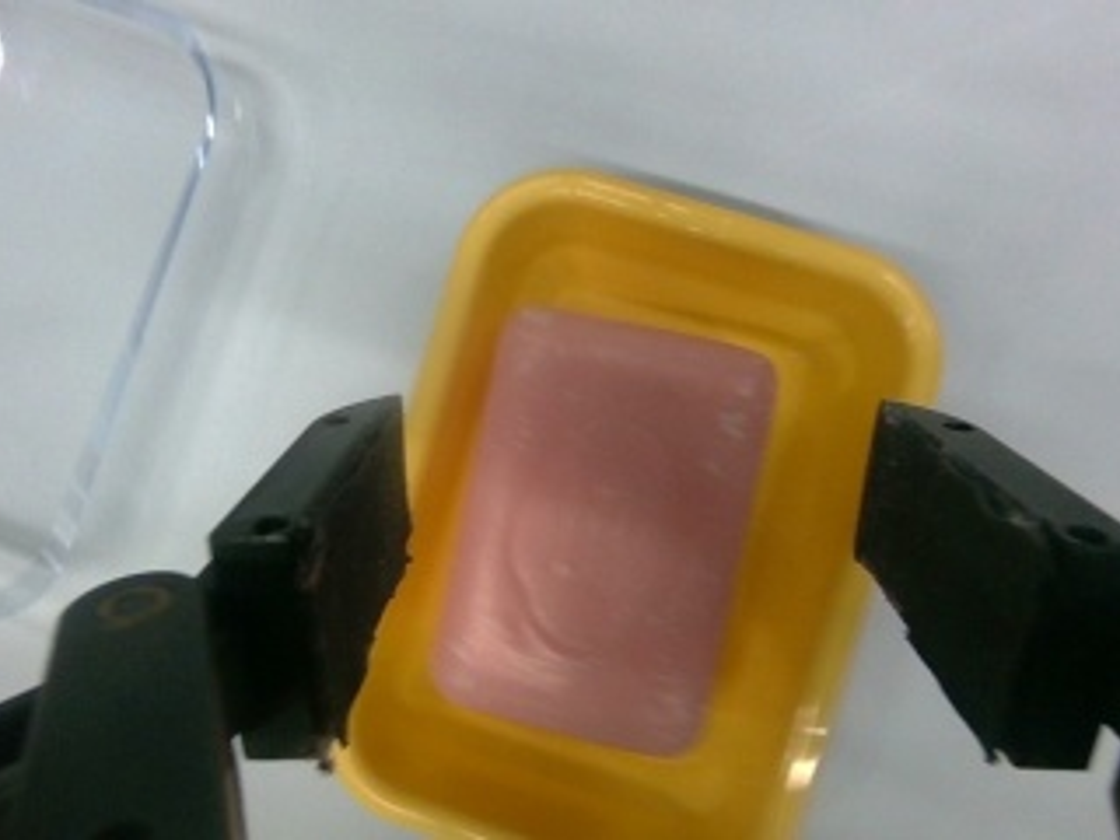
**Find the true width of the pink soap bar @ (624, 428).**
Roughly 4.9 centimetres

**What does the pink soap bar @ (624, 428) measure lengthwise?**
Roughly 7.4 centimetres

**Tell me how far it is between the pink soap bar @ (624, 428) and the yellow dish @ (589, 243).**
Roughly 4.2 centimetres

